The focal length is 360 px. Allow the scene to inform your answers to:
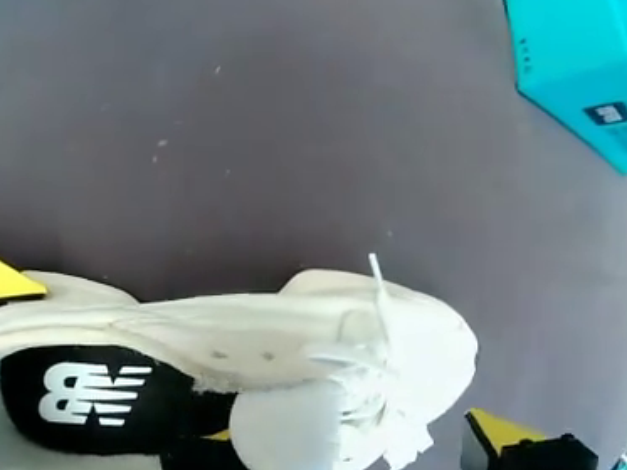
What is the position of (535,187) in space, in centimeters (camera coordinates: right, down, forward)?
(22.6, -5.7, 31.4)

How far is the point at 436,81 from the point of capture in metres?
0.27

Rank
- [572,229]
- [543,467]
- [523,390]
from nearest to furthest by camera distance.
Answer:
[543,467]
[523,390]
[572,229]

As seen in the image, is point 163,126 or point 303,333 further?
point 163,126

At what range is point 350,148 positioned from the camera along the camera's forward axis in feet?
0.75

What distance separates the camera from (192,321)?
124mm

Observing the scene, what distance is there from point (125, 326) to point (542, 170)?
0.39 m

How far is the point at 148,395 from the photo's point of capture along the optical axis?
0.14 meters

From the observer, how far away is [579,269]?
35.1 cm

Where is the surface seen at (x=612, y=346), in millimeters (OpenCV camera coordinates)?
(487, 172, 406)

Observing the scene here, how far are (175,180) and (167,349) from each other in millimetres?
97

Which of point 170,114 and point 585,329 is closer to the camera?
point 170,114

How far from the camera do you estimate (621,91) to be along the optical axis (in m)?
0.24

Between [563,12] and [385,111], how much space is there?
0.25 metres

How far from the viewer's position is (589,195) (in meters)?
0.37

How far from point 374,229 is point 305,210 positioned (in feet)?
0.16

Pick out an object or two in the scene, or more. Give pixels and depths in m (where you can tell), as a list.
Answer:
- lifted tongue (291,450)
- black insole (88,393): 0.125 m

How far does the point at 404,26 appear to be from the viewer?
0.26m
